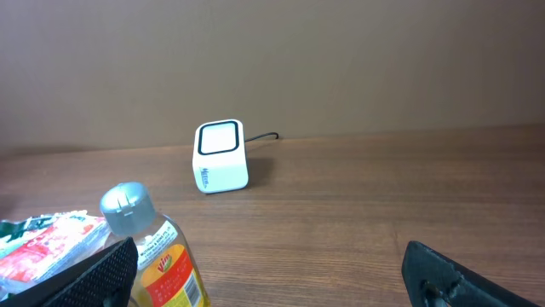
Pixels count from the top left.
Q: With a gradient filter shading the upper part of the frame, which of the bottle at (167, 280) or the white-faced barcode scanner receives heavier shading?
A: the white-faced barcode scanner
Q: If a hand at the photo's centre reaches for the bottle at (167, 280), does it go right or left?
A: left
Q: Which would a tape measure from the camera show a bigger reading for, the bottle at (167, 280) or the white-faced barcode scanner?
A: the white-faced barcode scanner
